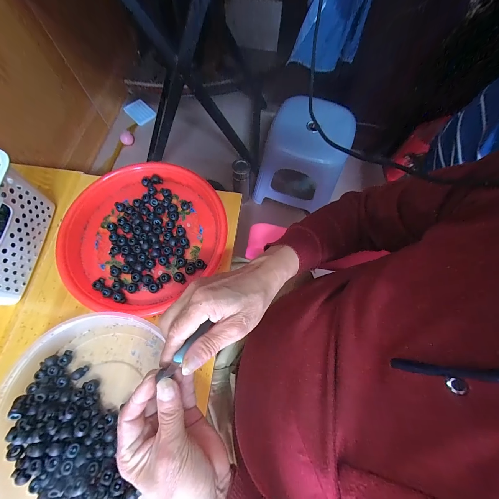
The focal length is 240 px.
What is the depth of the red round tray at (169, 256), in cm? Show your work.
Edge pixels: (56, 239), (227, 239)
Real size ~ 27.4 cm
Size in pixels = 227 - 56 = 171 px
Depth = focal length * real size / size in pixels = 240 * 27.4 / 171 = 38.5 cm
